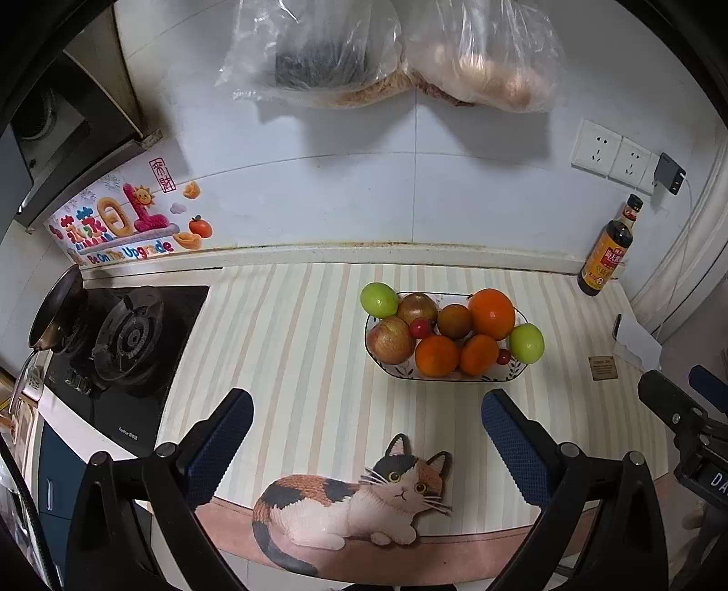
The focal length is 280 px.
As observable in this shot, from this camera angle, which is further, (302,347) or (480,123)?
(302,347)

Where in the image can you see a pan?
(57, 309)

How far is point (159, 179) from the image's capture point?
391 mm

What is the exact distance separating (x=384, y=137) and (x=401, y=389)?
1.203 feet

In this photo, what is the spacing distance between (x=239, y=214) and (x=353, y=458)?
466 millimetres

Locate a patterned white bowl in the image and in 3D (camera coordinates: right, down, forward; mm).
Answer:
(512, 374), at (217, 97, 367)

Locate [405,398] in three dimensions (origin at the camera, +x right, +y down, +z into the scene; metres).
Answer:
(0.056, 0.130, 0.388)

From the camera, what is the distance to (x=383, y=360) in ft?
1.260

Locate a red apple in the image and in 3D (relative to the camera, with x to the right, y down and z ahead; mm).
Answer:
[390,340], at (32, 41, 369)

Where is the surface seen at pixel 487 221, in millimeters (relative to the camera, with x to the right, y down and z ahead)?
(215, -156, 448)

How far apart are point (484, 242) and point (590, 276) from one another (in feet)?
0.812

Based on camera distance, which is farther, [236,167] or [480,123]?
[236,167]

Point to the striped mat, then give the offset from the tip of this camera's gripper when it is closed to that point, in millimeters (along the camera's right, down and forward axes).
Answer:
(291, 346), offset (-124, 27, 321)

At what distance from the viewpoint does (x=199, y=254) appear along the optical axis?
56.1 cm

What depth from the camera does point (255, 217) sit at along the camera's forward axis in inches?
18.95

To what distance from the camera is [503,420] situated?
0.090 metres

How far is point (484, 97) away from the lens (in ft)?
0.658

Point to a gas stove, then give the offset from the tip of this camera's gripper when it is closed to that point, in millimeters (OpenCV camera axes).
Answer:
(130, 337), offset (-534, 28, 332)

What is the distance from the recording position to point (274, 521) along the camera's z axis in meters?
0.289

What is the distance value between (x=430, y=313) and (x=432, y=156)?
236mm

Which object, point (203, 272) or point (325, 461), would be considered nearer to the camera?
point (325, 461)

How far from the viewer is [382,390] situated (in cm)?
39.8
